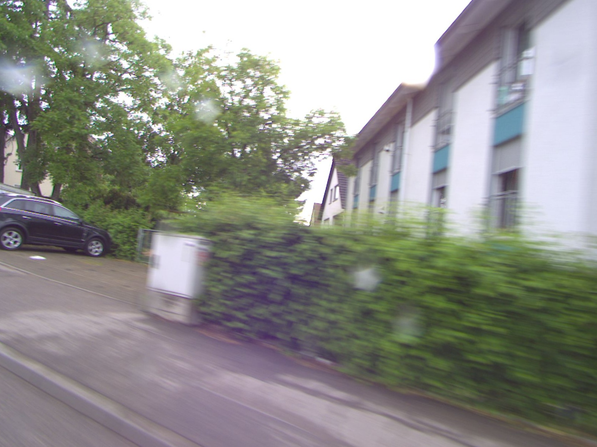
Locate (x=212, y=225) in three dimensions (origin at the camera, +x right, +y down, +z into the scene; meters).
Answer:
(-1.28, 0.03, 5.40)

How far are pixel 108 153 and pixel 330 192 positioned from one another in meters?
23.2

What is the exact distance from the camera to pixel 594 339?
3501 millimetres

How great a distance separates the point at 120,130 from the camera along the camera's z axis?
1873cm

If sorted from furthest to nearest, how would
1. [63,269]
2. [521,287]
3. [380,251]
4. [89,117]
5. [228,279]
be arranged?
[89,117] → [63,269] → [228,279] → [380,251] → [521,287]

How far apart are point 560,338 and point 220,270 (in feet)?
12.9

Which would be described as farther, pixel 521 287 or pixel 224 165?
pixel 224 165

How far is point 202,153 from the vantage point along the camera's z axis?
15.1 meters

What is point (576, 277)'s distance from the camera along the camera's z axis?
3768 millimetres

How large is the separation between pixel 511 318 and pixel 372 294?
1.37 meters

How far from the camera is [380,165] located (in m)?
17.5

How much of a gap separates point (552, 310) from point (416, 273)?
129 centimetres

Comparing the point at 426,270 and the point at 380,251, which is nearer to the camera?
the point at 426,270

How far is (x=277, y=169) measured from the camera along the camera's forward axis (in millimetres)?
17467

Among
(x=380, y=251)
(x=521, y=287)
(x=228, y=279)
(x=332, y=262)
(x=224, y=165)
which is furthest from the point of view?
(x=224, y=165)

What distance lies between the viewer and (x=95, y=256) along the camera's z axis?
13.1m

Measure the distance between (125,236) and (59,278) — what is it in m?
6.72

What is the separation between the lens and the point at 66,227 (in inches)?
481

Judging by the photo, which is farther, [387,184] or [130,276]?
[387,184]

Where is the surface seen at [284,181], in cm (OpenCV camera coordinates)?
(-62, -177, 1642)

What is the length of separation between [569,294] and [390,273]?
65.6 inches

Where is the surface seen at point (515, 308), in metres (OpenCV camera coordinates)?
(2.15, 0.82, 3.74)

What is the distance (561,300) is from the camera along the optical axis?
3.69 metres
